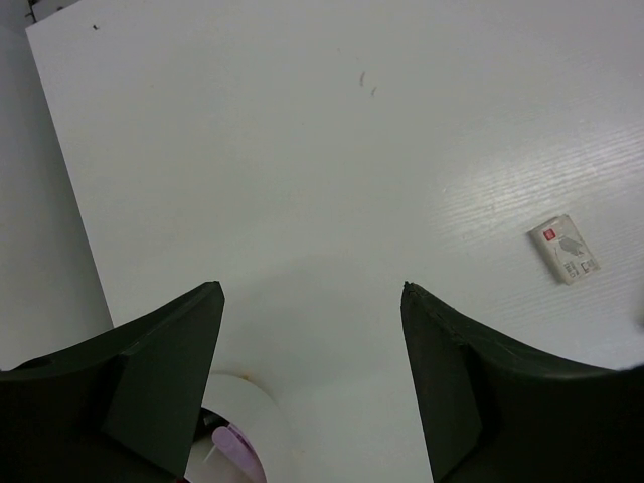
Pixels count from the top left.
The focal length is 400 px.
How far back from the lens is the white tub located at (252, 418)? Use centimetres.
34.9
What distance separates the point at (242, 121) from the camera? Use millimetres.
413
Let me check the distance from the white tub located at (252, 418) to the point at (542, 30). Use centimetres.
43.8
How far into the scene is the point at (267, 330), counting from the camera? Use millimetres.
406
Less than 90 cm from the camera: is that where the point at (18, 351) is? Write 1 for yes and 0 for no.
1
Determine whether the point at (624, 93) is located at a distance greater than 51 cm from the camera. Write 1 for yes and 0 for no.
0
